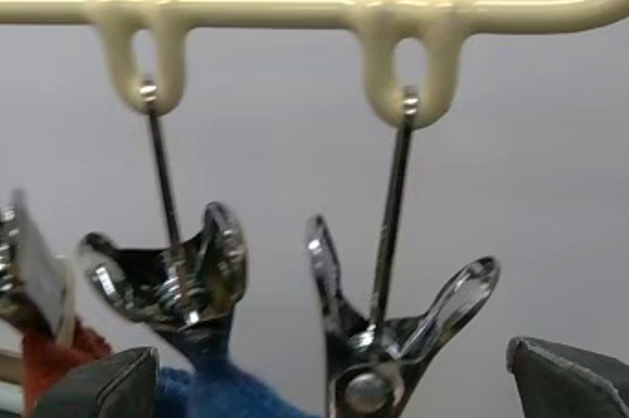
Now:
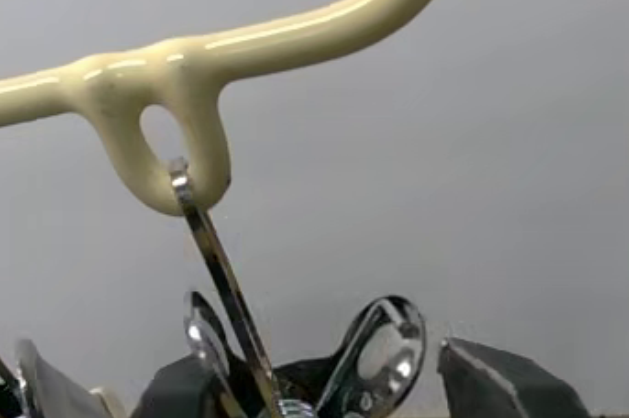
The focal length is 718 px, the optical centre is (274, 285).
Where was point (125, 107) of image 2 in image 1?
moved
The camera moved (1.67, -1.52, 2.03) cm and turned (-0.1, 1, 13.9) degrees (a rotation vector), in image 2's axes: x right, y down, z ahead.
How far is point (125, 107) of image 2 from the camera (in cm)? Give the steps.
Same point in image 1: it moved, so can't triangulate
Depth by eye: about 10.6 cm
